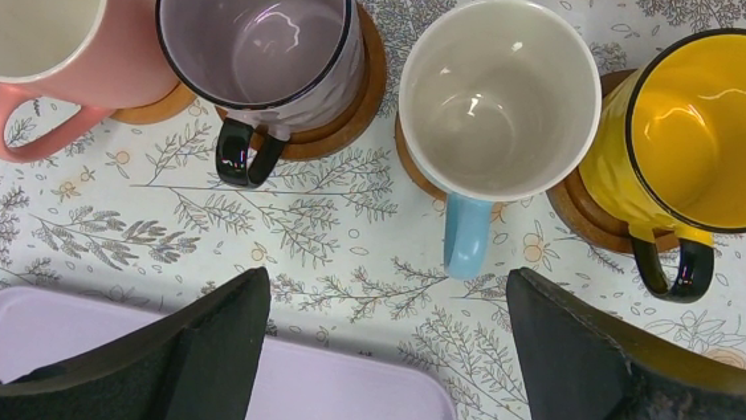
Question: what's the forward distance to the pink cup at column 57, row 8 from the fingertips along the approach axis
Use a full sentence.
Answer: The forward offset of the pink cup at column 57, row 8 from the gripper's fingertips along the approach axis is 169 mm.

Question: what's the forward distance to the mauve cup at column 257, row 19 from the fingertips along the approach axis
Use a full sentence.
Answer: The forward offset of the mauve cup at column 257, row 19 from the gripper's fingertips along the approach axis is 201 mm.

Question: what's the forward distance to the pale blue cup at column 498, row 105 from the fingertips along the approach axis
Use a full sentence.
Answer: The forward offset of the pale blue cup at column 498, row 105 from the gripper's fingertips along the approach axis is 168 mm.

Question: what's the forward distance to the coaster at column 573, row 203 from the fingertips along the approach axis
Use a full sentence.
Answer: The forward offset of the coaster at column 573, row 203 from the gripper's fingertips along the approach axis is 121 mm.

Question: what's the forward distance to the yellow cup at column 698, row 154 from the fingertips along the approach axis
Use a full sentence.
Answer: The forward offset of the yellow cup at column 698, row 154 from the gripper's fingertips along the approach axis is 137 mm.

